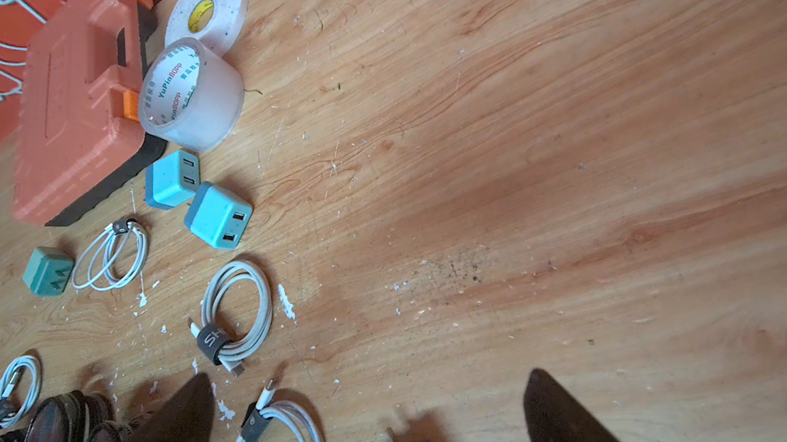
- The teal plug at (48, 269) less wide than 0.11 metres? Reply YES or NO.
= YES
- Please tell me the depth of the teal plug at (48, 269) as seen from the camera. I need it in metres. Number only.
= 0.398
